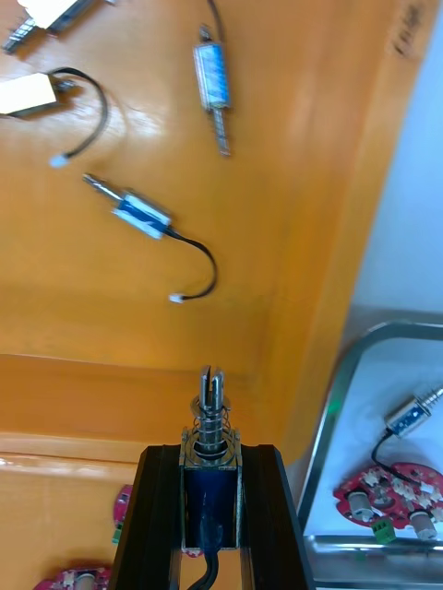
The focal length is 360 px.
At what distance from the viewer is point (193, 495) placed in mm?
90

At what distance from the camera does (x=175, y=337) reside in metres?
0.25

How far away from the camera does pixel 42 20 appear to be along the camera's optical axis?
171mm

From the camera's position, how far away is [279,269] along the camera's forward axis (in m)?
0.23

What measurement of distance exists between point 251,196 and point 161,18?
0.10 metres

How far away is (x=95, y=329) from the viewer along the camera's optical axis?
0.25 metres

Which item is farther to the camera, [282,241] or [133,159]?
[282,241]

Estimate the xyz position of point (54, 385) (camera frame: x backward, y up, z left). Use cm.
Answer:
(-23.3, -6.4, 10.2)

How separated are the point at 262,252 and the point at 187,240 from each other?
0.05m

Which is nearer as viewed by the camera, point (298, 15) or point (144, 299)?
point (298, 15)

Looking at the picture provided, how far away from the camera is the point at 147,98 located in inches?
7.69

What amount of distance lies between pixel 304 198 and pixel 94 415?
0.18m

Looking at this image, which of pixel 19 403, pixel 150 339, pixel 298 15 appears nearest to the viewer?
pixel 298 15

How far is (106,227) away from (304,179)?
0.12 metres

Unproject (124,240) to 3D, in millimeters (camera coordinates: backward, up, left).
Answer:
(-224, 28, 55)

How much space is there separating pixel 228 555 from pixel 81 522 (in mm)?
129

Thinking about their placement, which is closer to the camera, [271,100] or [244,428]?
[271,100]

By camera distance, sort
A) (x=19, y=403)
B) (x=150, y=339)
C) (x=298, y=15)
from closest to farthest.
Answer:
(x=298, y=15) < (x=19, y=403) < (x=150, y=339)

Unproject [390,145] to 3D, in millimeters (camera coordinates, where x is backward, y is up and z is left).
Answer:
(-149, 59, -74)

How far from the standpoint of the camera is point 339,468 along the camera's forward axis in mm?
300

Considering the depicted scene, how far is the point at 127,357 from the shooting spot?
254 mm

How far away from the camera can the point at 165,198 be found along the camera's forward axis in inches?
8.48

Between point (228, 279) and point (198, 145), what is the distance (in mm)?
84
